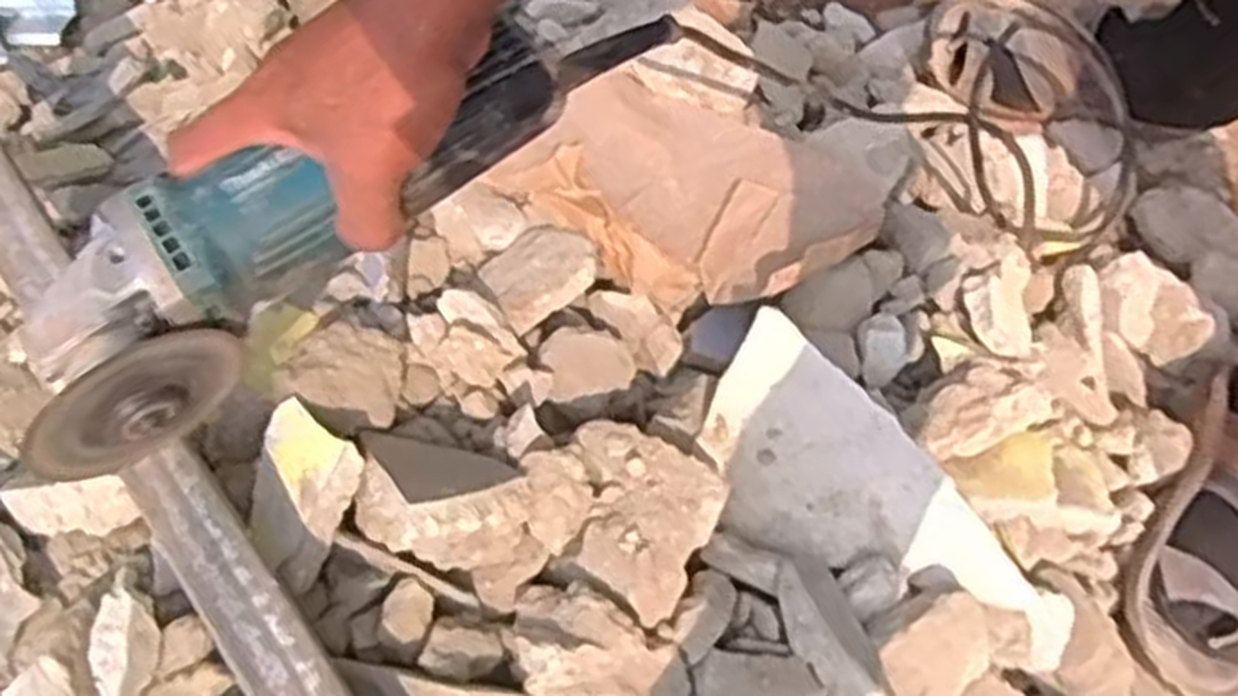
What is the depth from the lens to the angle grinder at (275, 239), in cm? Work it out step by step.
Opposite edges: (99, 477), (664, 17)
Real size across the line of sight: about 30.7 cm
Apparent size = sqrt((664 - 99)^2 + (477 - 17)^2) = 729 px
Focal length: about 1140 px
Distance from the camera = focal length * real size / apparent size = 1140 * 30.7 / 729 = 48.0 cm
